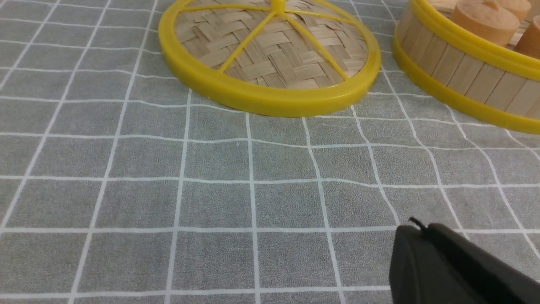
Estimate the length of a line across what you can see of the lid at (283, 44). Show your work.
Real size ≈ 18.4 cm
Opposite edges: (181, 44), (365, 44)
Size in pixels = 365 - 181 = 184 px
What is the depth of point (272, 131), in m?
0.304
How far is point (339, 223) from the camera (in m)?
0.251
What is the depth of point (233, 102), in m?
0.311
